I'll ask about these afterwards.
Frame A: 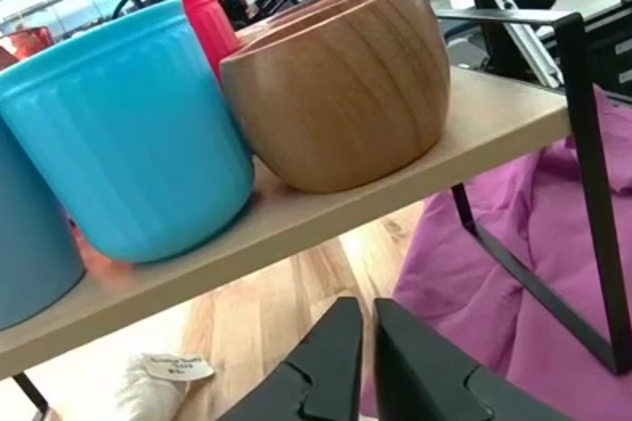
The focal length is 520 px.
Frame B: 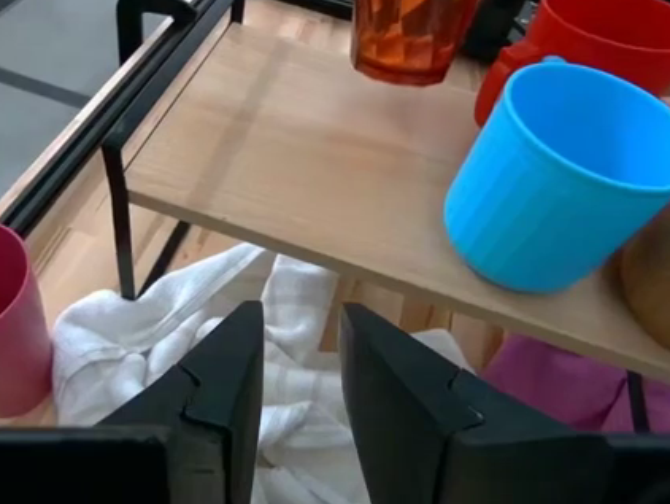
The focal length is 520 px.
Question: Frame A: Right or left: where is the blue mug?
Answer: left

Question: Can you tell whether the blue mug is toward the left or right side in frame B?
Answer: right

